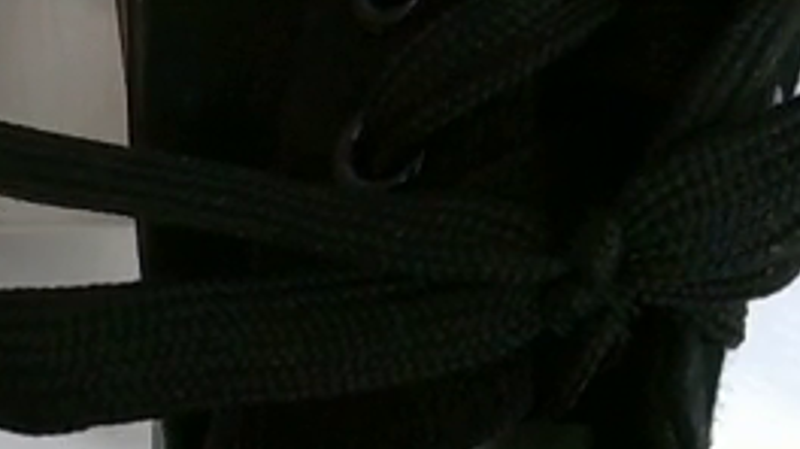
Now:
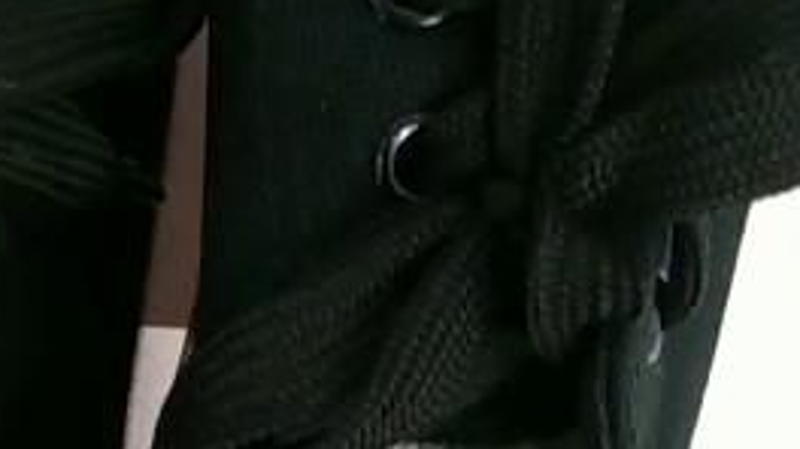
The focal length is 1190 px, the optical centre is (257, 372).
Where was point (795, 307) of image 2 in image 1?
out of view
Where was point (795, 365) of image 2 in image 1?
out of view
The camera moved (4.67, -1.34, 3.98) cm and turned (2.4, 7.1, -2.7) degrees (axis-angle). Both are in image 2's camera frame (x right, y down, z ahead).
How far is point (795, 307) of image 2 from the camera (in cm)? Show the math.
In image 1: out of view, so can't triangulate
Estimated depth ≈ 22.5 cm
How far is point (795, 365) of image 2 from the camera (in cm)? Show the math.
In image 1: out of view, so can't triangulate
Estimated depth ≈ 22.6 cm
